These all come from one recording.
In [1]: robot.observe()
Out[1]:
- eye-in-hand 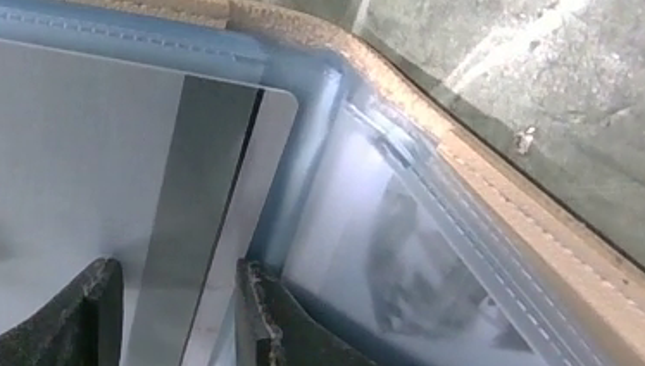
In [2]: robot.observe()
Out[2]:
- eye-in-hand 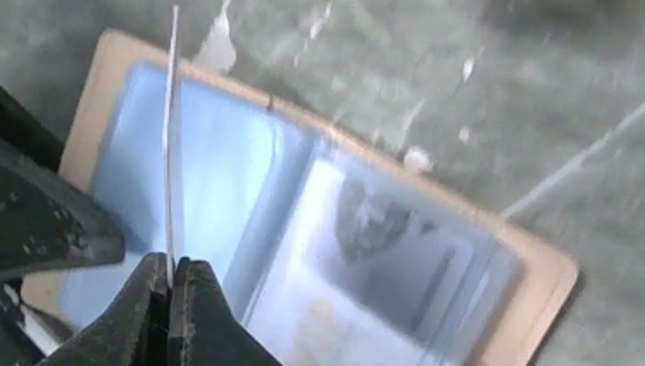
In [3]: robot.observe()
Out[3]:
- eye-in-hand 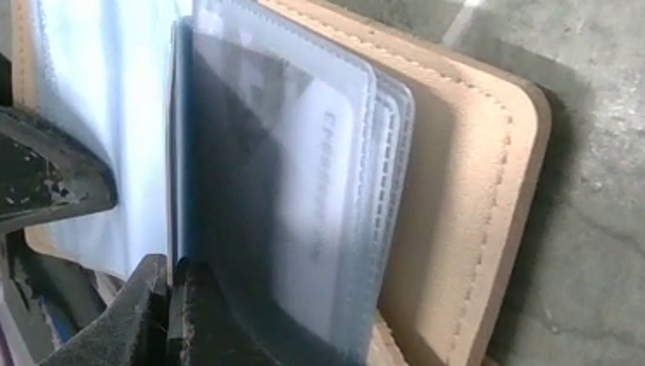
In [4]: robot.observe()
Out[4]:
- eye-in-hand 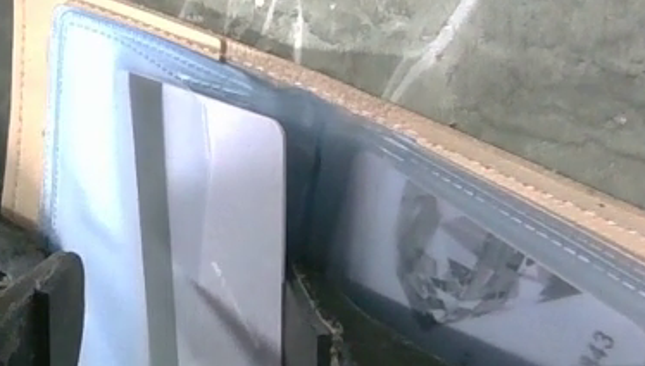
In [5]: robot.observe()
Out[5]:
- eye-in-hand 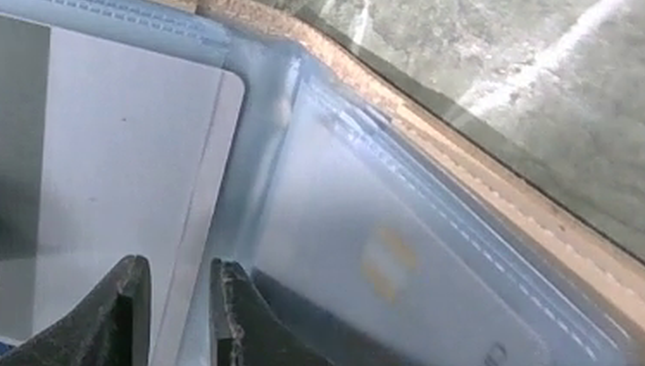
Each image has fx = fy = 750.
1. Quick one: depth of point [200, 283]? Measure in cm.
15.5
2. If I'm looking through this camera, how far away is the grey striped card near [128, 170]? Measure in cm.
14.1
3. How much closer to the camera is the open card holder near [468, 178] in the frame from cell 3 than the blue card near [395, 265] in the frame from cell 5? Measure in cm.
2.1
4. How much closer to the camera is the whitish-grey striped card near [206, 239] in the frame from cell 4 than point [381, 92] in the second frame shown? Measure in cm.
7.3
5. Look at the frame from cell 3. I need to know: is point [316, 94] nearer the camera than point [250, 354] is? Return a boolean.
False
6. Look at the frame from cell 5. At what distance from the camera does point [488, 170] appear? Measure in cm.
11.1
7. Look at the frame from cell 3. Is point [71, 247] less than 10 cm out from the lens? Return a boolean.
False
